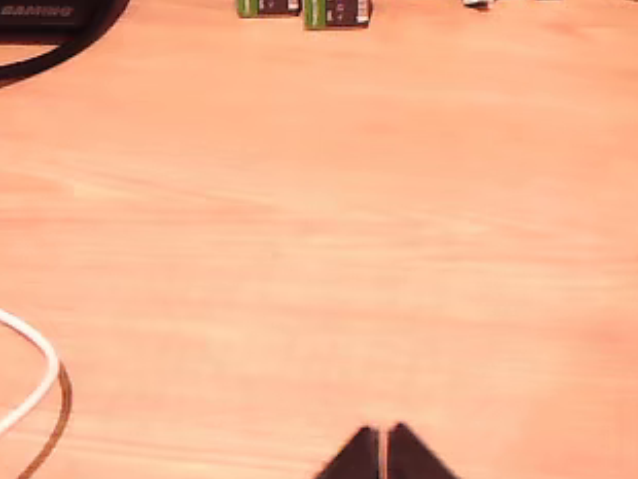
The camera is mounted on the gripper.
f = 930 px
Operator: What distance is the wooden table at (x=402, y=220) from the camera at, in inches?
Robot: 13 inches
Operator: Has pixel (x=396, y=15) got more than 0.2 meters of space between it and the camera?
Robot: Yes
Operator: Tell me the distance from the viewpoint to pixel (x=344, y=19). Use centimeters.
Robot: 45 centimeters
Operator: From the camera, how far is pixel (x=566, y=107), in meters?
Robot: 0.40 meters
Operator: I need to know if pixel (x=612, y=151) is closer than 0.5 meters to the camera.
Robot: Yes
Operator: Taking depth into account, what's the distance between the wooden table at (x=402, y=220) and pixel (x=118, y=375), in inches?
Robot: 5 inches
